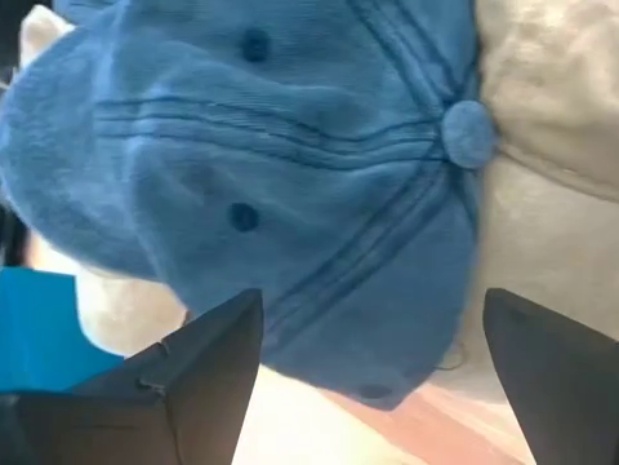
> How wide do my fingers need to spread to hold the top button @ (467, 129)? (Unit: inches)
0.6 in
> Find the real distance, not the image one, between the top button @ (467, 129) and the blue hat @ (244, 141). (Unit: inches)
2.5 in
